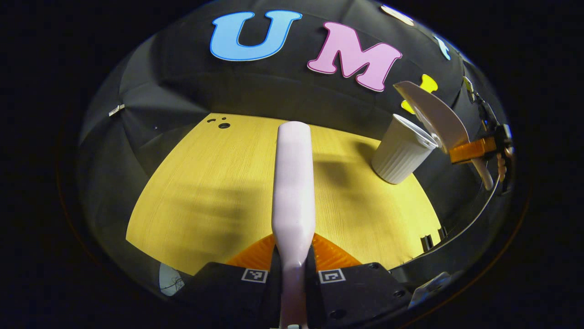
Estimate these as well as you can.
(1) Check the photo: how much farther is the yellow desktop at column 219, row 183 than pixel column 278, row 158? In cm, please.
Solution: 24.6
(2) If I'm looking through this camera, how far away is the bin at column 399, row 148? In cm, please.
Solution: 41.7
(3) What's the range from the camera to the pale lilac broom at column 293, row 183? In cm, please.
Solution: 11.4
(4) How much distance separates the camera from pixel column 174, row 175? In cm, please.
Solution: 35.0
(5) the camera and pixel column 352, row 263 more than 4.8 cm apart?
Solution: Yes
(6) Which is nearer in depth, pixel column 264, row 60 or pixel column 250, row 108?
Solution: pixel column 264, row 60
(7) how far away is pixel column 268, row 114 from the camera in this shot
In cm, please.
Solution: 67.6
